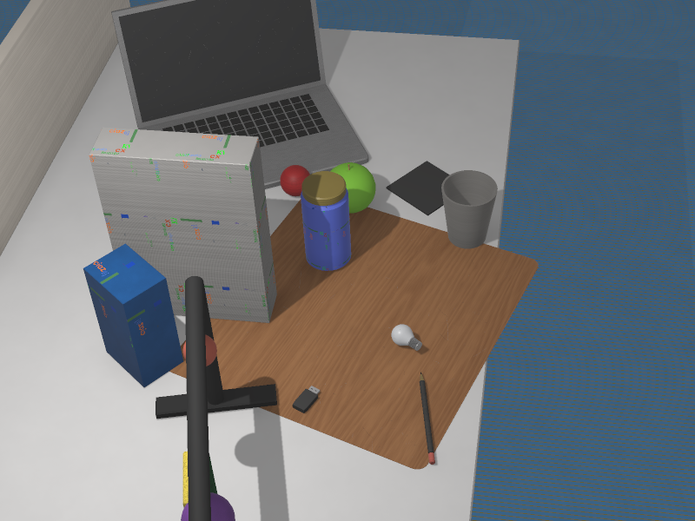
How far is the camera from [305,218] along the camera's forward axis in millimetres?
1623

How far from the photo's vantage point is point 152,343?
4.915 ft

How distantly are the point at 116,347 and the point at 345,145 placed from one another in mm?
557

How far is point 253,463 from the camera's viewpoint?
1439 mm

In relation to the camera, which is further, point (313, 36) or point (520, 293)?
point (313, 36)

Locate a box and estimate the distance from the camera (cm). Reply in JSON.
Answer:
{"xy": [135, 314], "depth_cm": 144.5}

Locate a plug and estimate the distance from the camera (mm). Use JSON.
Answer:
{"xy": [306, 399], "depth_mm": 1499}

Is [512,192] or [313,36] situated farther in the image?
[512,192]

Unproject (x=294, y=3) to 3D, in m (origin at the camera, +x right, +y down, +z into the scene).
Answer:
(-0.089, -0.435, 1.915)

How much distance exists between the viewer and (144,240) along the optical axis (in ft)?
5.023

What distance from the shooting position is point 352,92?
6.581 feet

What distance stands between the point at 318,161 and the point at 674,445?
93.5 centimetres

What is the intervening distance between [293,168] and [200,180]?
0.360 m

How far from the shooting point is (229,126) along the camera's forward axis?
192.8 centimetres

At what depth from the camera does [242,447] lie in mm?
1457

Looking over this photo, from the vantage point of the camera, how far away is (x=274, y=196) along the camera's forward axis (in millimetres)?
1810

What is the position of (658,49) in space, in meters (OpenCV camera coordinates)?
(0.873, -0.592, 3.181)

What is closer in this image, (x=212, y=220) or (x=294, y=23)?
(x=212, y=220)

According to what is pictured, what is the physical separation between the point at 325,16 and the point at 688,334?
1524mm
